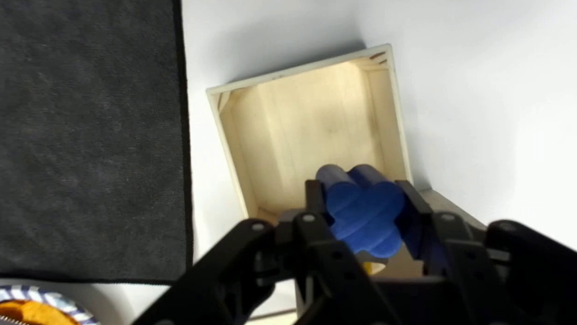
- pixel [518, 51] distance from lens: 0.291 meters.
- deeper of the scalloped blue block @ [367, 218] and pixel [220, 75]: Pixel [220, 75].
- dist pixel [4, 57] to the scalloped blue block @ [367, 218]: 0.315 meters.
- pixel [361, 198] vs pixel [229, 154] farther: Pixel [229, 154].
- lens-to-pixel [258, 191] distance: 0.317 meters.
